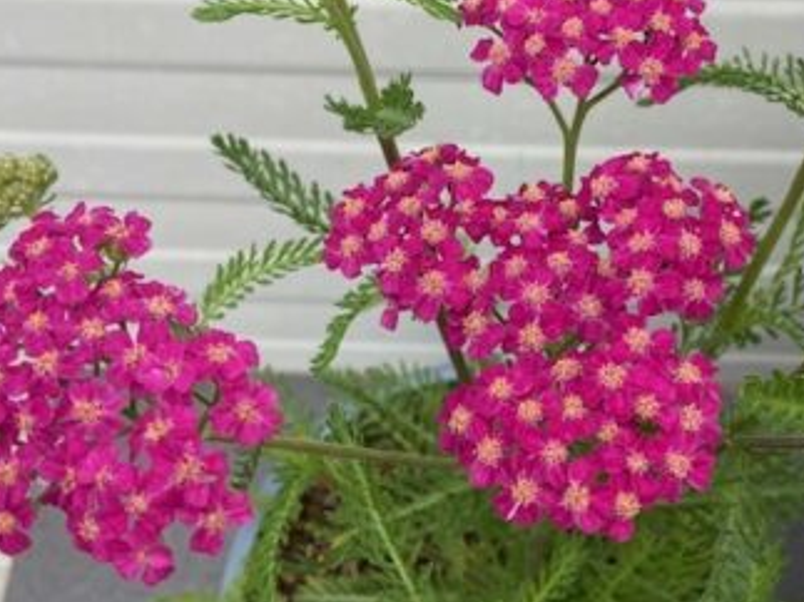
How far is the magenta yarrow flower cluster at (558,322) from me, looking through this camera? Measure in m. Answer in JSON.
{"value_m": 0.456}

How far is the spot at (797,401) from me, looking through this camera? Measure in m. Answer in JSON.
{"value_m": 0.458}

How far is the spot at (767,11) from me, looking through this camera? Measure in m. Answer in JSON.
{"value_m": 0.566}

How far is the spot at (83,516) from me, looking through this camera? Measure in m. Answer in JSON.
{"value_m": 0.428}

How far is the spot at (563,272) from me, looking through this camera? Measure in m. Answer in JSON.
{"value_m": 0.458}

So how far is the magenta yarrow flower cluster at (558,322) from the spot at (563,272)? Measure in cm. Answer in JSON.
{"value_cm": 1.1}

